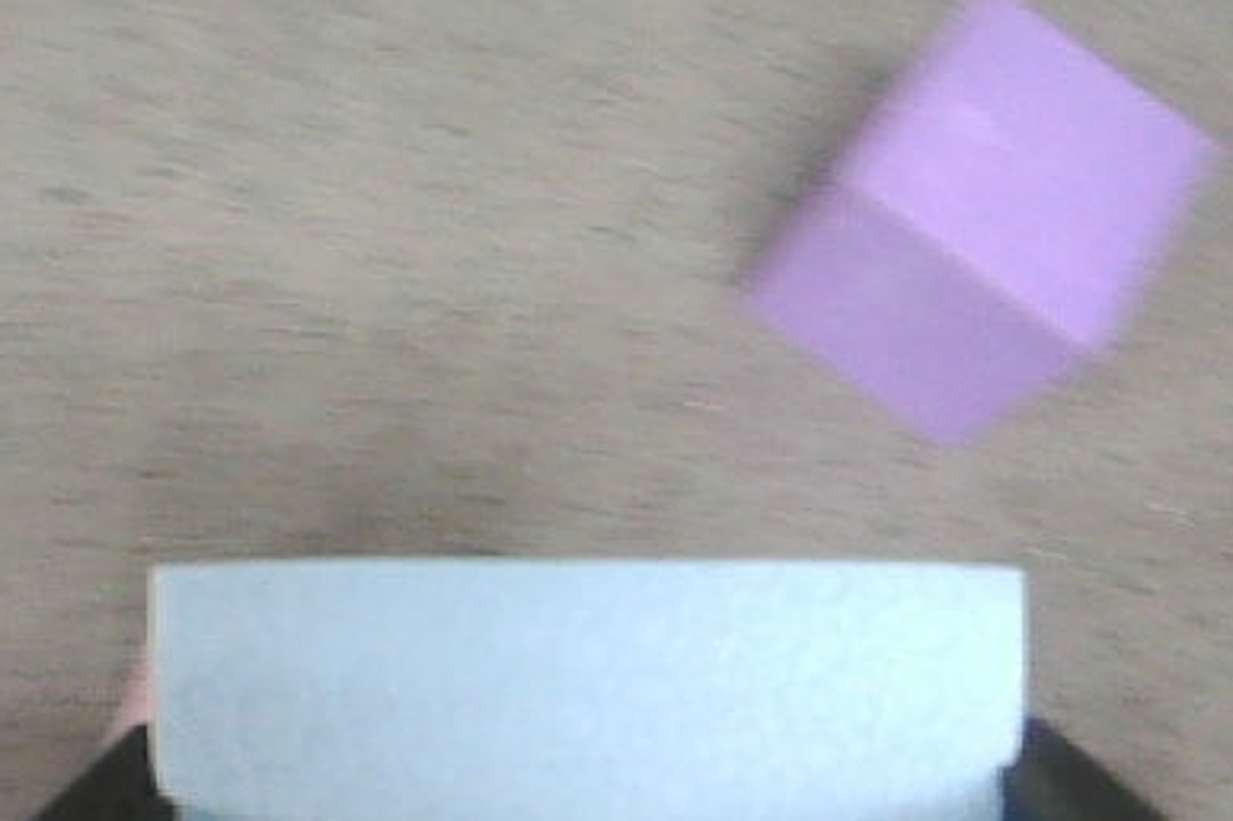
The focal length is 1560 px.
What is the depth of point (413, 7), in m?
0.35
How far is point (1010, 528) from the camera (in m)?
0.35
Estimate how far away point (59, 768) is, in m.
0.28
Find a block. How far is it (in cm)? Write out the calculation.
Location: (988, 228)
Opposite edges: (870, 394), (1110, 66)
Apparent size = √((1110 − 870)² + (394 − 66)²) = 406 px
Physical size ≈ 8.2 cm
Distance from the camera = focal length × physical size ÷ apparent size = 1560 × 8.2 ÷ 406 = 31.5 cm
